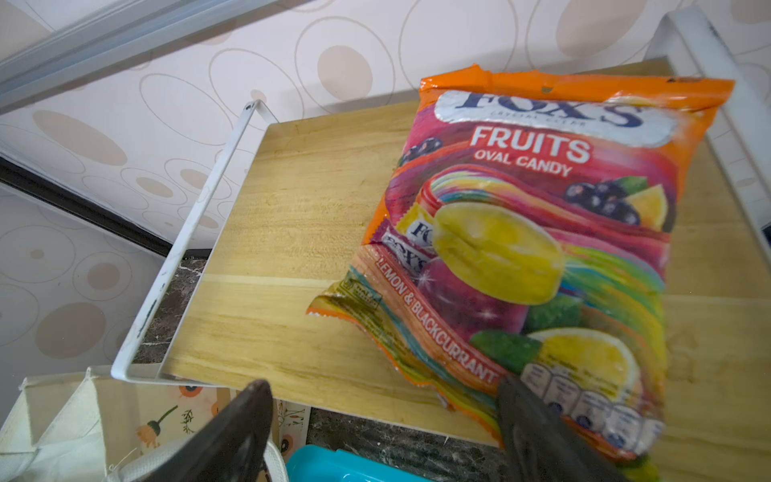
Prompt: How far should you strafe to line up with the yellow lemon at pixel (x=582, y=354)? Report lengths in cm.
Response: right: 6.5 cm

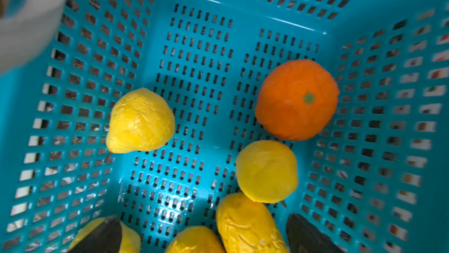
Prompt: How far should you strafe to line up with the yellow lemon at pixel (x=267, y=176)? Report lengths in cm.
Response: right: 5.1 cm

